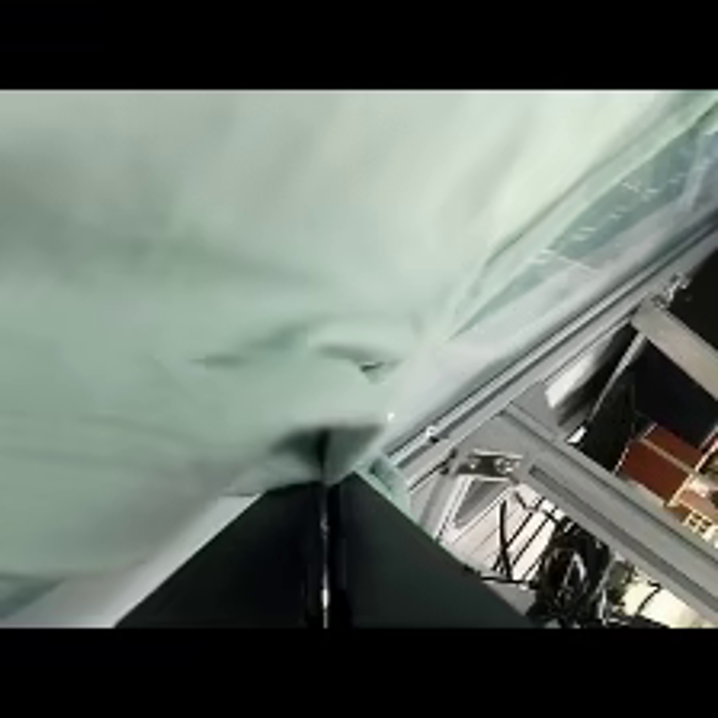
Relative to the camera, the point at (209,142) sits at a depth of fourteen centimetres.
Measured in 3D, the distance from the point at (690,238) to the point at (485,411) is twenty-three centimetres.
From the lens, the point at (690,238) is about fifty-one centimetres away.
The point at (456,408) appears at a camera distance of thirty-seven centimetres.
